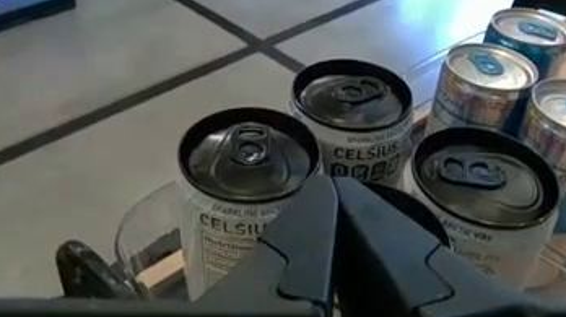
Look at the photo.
Which is the more faraway one, pixel (x=246, y=286) or pixel (x=62, y=165)? Answer in JSON. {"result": "pixel (x=62, y=165)"}
Which is further into the scene, pixel (x=47, y=257) or pixel (x=373, y=75)? Answer in JSON. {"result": "pixel (x=47, y=257)"}
Next: depth of pixel (x=108, y=26) minus depth of pixel (x=280, y=121). I need it in meters. Answer in JSON. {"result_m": 2.08}
how far away is pixel (x=62, y=165) from pixel (x=373, y=75)
I need it in meters. Answer in JSON. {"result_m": 1.56}
What is the depth value of pixel (x=23, y=262), in meters? Answer in JSON. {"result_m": 1.36}
How far apart are pixel (x=280, y=121) and pixel (x=47, y=257) in real space, point to point, in meters? Answer in JSON. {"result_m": 1.33}
